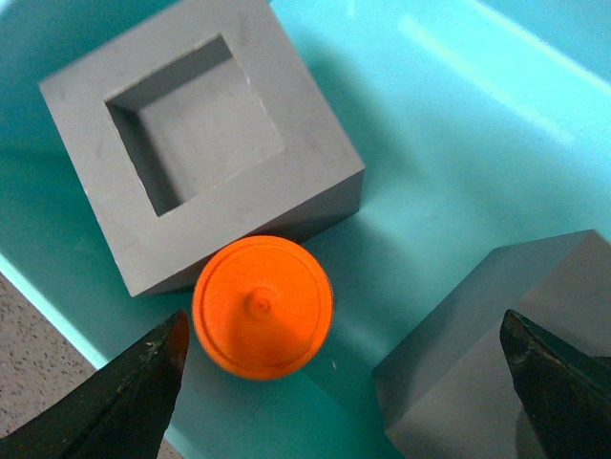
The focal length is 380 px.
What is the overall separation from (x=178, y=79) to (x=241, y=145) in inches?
1.47

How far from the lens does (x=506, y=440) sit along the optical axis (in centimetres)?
11.0

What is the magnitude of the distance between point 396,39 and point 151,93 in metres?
0.140

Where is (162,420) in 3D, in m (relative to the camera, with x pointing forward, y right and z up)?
(0.085, -0.032, -0.042)

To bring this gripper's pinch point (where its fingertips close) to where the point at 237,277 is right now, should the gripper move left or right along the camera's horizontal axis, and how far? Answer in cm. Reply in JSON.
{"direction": "left", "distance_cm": 3.0}

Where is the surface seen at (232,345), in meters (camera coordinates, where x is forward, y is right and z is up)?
(0.119, -0.023, -0.035)

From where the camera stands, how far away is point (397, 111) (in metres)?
0.207

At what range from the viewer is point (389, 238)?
19.8 cm

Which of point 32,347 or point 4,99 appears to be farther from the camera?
point 32,347

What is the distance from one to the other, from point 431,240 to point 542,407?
117 mm

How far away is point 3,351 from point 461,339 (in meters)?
0.251

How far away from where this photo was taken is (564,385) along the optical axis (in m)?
0.078

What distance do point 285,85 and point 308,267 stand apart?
0.063 meters

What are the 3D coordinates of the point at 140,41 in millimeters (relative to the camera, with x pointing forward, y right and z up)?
(140, -61, 71)

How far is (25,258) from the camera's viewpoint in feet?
0.391

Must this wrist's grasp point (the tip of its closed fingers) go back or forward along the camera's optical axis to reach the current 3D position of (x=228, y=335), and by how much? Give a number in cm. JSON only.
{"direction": "forward", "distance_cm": 2.0}

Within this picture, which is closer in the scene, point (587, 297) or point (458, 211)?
point (587, 297)

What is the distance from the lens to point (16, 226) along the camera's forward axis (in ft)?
0.423

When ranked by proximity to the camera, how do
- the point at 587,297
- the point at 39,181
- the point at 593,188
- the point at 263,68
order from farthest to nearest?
the point at 593,188 → the point at 39,181 → the point at 263,68 → the point at 587,297

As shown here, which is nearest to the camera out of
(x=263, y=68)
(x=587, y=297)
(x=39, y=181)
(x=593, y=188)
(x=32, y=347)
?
(x=587, y=297)

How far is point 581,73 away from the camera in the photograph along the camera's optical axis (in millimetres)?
198

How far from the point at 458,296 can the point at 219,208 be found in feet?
0.374

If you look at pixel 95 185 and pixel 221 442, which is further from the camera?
pixel 95 185

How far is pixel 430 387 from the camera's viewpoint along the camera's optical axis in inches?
4.50

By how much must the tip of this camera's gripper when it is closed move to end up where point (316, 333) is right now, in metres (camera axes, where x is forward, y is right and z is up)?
(0.015, -0.005, -0.008)

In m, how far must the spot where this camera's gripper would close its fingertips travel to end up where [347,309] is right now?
0.098

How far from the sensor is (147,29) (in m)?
0.140
